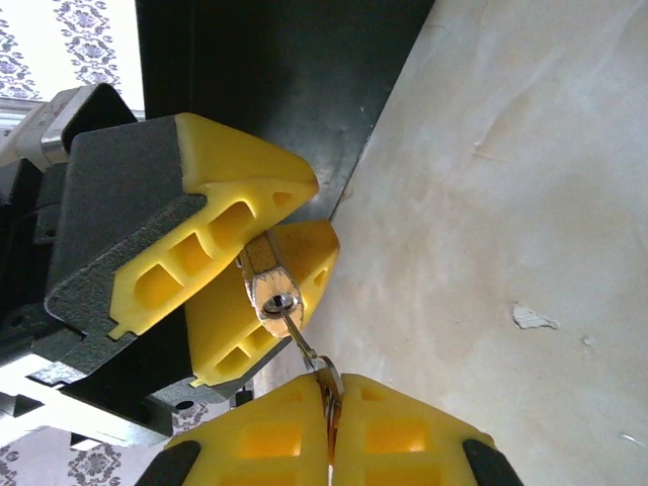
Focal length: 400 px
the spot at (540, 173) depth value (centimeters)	8.7
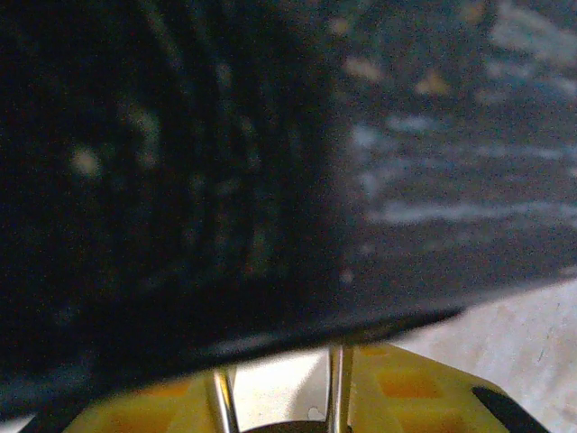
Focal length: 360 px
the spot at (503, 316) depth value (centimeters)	19.3
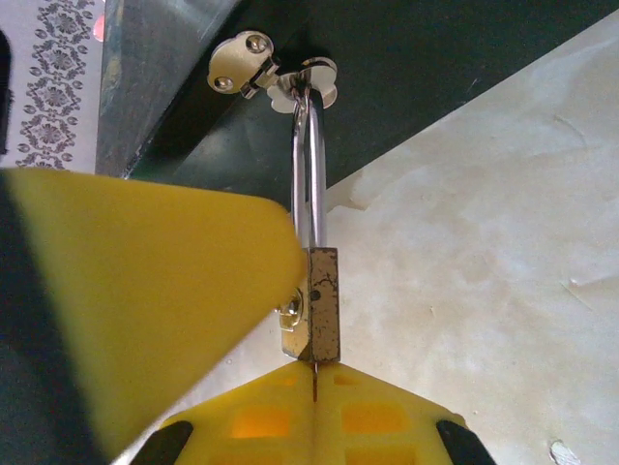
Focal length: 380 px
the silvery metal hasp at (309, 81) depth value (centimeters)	10.4
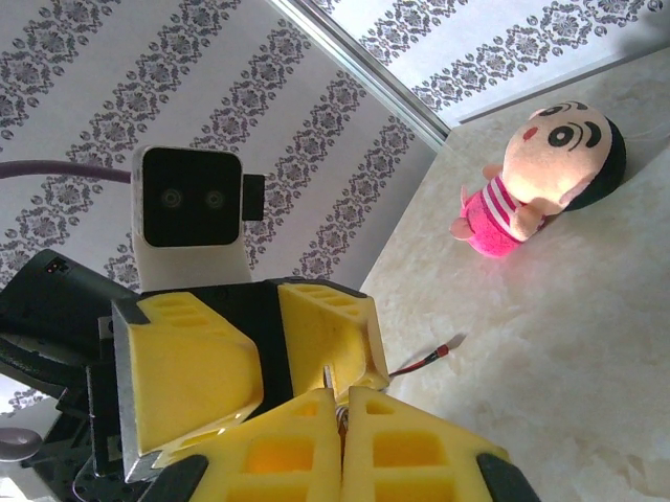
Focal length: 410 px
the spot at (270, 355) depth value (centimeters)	18.4
